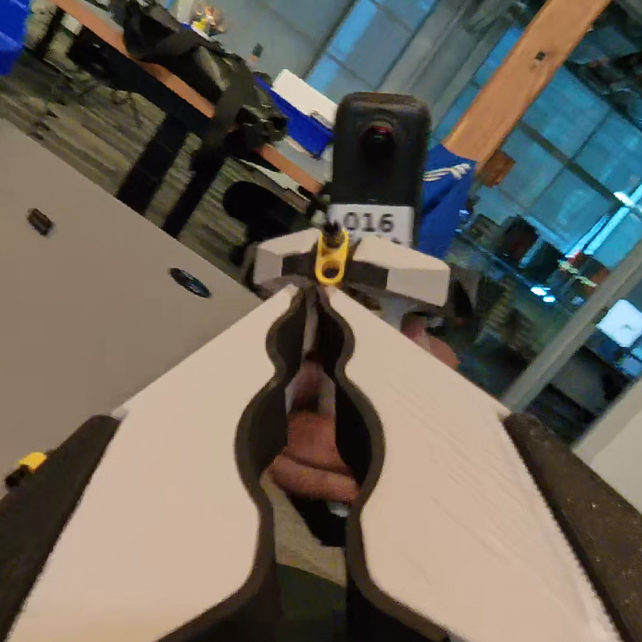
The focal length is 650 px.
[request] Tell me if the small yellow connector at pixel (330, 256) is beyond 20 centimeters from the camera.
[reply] no
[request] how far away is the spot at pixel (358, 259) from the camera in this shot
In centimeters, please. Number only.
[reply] 16.8
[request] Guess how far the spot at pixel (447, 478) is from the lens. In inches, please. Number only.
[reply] 3.3
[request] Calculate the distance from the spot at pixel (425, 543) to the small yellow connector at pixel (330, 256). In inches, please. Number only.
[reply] 3.7
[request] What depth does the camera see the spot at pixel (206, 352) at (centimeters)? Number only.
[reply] 10.9
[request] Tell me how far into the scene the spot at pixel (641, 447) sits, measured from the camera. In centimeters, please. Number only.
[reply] 277.1
